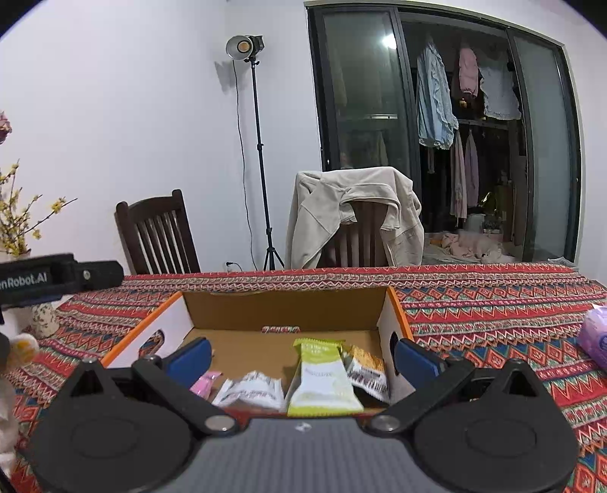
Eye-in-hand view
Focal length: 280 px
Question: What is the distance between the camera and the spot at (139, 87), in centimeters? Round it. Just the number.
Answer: 80

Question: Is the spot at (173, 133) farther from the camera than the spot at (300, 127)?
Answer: nope

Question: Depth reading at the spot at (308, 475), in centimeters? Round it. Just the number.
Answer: 4

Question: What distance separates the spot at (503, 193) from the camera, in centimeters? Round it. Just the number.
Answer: 291

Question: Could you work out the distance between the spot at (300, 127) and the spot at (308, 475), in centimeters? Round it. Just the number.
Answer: 191

